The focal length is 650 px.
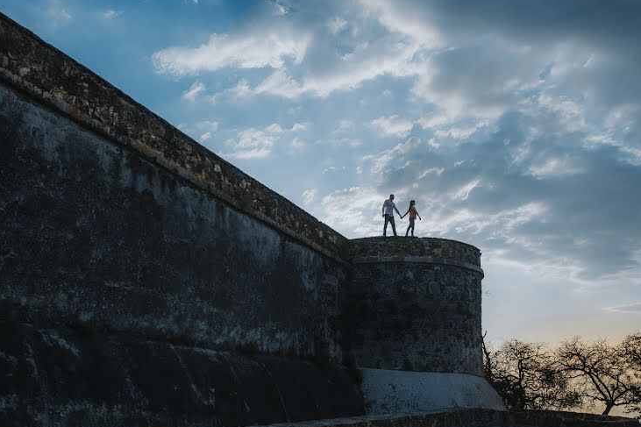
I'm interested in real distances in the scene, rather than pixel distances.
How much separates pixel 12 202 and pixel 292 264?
5.55 m

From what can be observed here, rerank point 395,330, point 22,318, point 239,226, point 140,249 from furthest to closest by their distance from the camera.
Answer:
point 395,330 → point 239,226 → point 140,249 → point 22,318

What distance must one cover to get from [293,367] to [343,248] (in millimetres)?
3444

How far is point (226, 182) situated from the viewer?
864cm

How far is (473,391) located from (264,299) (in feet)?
17.9

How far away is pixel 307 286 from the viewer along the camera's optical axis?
433 inches

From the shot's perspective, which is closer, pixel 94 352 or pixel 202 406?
pixel 94 352

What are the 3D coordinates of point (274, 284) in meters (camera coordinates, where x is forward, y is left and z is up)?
(9.79, 0.70, -1.08)

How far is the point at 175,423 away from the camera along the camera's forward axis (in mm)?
6471

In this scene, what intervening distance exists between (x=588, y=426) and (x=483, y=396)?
2.50 m

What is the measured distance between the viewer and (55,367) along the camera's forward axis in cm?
529

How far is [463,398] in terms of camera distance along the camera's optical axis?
12359mm

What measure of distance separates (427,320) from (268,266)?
4.22 meters

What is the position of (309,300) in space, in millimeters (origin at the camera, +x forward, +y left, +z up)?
(11044, 181, -1480)

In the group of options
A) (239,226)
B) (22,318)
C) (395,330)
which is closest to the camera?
(22,318)

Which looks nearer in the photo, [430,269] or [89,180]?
[89,180]

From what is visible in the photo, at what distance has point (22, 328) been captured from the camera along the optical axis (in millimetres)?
5305

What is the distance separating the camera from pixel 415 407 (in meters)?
11.9

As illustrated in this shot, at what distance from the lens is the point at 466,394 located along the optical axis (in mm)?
12472

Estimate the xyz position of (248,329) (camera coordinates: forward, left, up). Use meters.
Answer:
(8.90, 0.99, -1.60)

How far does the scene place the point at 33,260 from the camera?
559 cm

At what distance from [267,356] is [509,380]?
15.8 m

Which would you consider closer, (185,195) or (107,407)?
(107,407)
